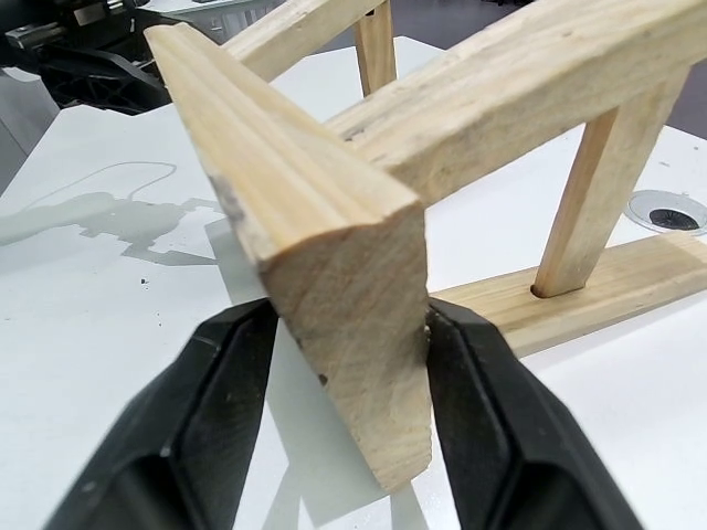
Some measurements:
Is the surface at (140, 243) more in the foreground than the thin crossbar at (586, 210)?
No

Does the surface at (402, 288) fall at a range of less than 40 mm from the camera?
No

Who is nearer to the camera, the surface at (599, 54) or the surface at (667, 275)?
The surface at (599, 54)

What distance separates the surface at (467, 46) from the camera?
Approximately 100 mm

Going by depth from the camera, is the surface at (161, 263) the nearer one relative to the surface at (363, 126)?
No

